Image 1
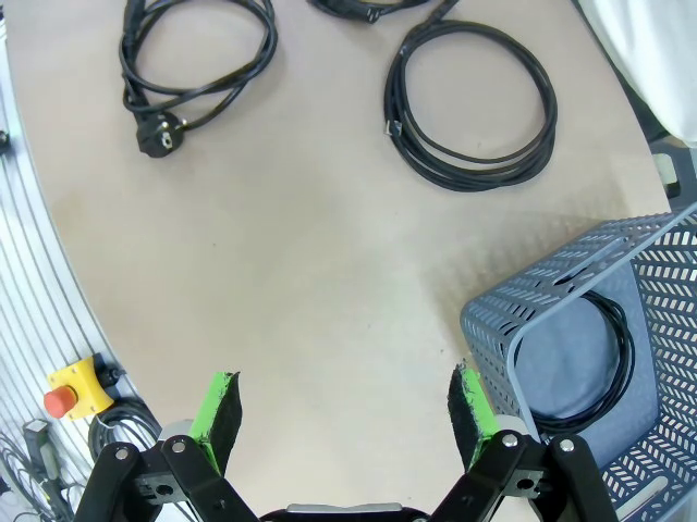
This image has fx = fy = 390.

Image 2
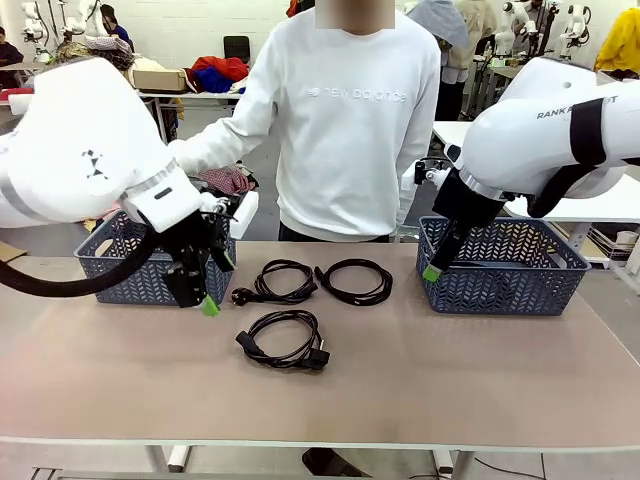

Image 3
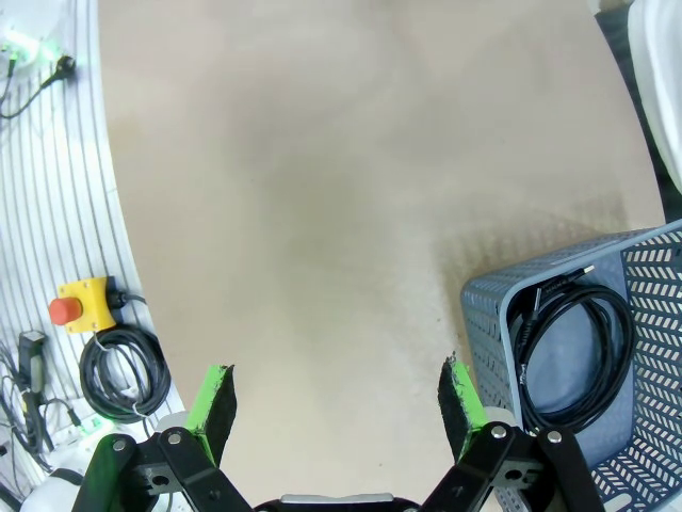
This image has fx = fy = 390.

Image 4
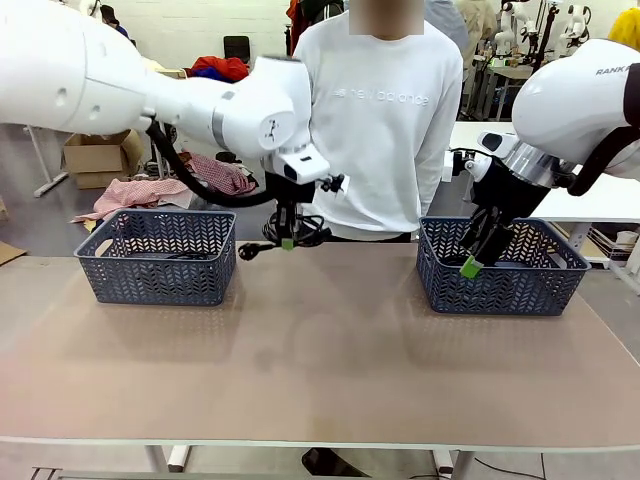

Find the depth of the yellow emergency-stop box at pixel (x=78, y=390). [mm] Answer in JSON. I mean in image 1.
{"answer_mm": 422}

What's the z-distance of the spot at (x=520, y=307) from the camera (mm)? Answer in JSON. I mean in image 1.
{"answer_mm": 251}

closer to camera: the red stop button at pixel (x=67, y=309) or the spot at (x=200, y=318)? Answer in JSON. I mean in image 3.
{"answer": "spot at (x=200, y=318)"}

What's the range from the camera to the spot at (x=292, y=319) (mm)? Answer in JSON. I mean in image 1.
{"answer_mm": 335}

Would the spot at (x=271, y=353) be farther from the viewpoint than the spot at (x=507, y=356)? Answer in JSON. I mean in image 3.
{"answer": true}

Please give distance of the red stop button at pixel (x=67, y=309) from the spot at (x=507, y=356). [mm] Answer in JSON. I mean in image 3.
{"answer_mm": 507}

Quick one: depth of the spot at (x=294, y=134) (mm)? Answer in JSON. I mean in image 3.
{"answer_mm": 351}

